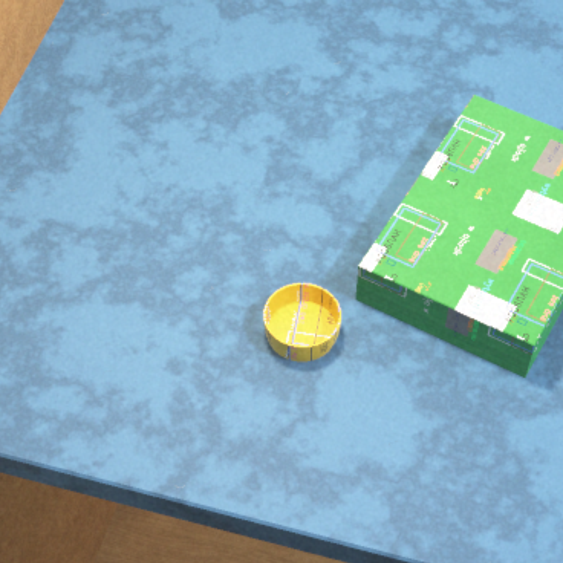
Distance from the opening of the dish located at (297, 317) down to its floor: 1.9 cm
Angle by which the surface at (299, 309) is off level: 1°
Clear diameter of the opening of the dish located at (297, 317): 5.4 cm
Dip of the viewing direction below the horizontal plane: 54°
